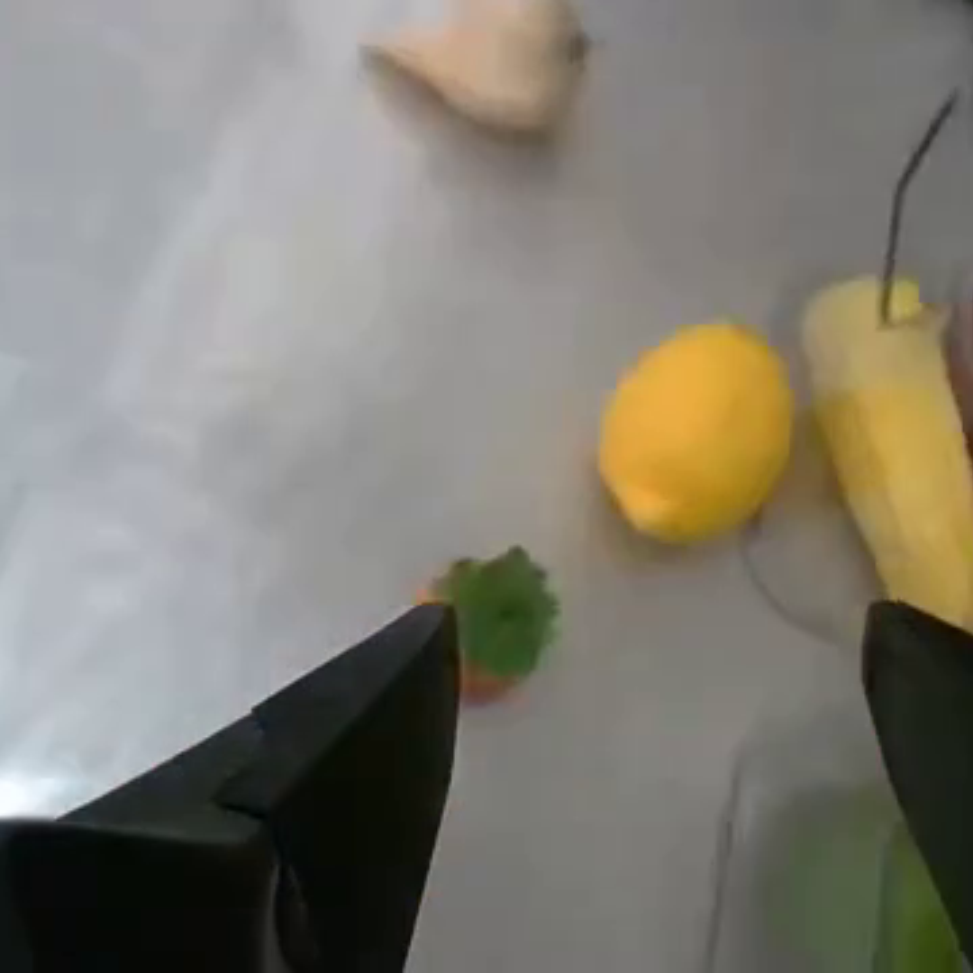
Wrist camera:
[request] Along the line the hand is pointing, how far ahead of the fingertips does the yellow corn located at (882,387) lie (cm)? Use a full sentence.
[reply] The yellow corn lies ahead of the gripper tips, along the gripper axis, by 16.3 centimeters.
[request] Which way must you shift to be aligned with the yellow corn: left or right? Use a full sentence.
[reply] To line up with the yellow corn, the gripper must shift right.
